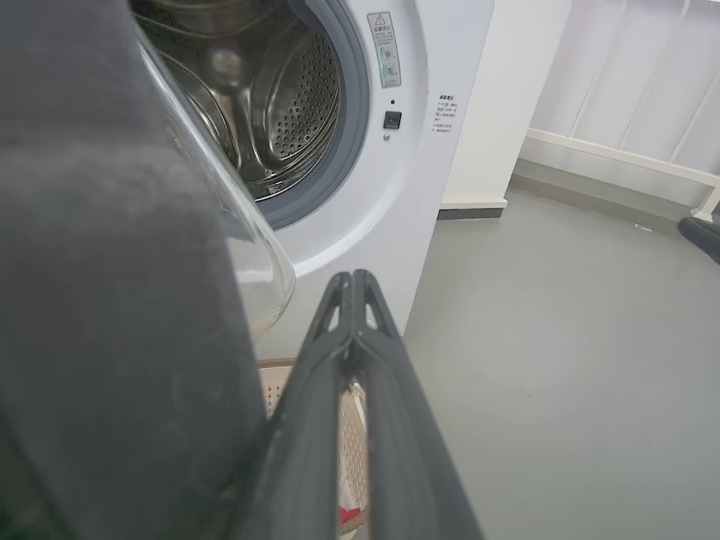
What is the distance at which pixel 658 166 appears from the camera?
5.249 ft

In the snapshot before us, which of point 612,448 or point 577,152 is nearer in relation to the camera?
point 612,448

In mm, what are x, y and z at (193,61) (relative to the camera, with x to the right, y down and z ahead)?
(-322, -403, 692)

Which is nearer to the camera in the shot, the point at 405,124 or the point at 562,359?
the point at 405,124

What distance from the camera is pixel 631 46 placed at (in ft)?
4.80

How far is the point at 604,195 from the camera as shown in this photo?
1655 mm

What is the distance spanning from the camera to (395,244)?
58.3cm

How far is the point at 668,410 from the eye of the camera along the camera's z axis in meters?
0.76

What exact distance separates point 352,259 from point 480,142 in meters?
0.86

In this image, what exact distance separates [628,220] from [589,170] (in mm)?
358

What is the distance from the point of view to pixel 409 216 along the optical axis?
0.56 meters

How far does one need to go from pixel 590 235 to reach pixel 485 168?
0.51m

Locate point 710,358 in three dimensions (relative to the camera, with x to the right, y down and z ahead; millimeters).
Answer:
(883, 223, 901)

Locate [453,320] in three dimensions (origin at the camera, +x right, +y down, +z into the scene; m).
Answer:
(0.228, 0.125, 0.912)

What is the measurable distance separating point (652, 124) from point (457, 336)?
1.49 metres

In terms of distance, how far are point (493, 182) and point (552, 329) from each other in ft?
2.01

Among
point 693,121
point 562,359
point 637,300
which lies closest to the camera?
point 562,359

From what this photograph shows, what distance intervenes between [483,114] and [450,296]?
60.9cm

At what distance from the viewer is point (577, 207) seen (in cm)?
161.2

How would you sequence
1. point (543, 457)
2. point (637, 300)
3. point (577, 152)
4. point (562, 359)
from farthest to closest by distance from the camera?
point (577, 152), point (637, 300), point (562, 359), point (543, 457)

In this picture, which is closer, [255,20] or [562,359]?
[255,20]

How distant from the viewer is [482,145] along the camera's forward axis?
122.1 cm

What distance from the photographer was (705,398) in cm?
79.1
